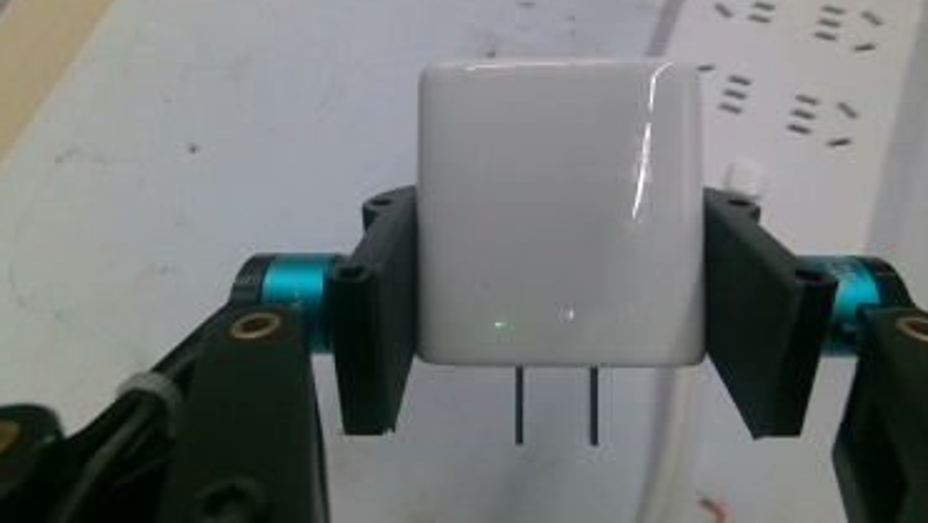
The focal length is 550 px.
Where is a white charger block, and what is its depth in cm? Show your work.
Pixel: (561, 198)
Opposite edges: (418, 213), (701, 213)
Apparent size = 701 - 418 = 283 px
Real size: about 4.8 cm
Distance from the camera = focal length * real size / apparent size = 550 * 4.8 / 283 = 9.3 cm
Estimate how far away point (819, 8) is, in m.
0.211
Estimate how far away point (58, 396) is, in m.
0.223
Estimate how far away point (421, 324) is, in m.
0.094
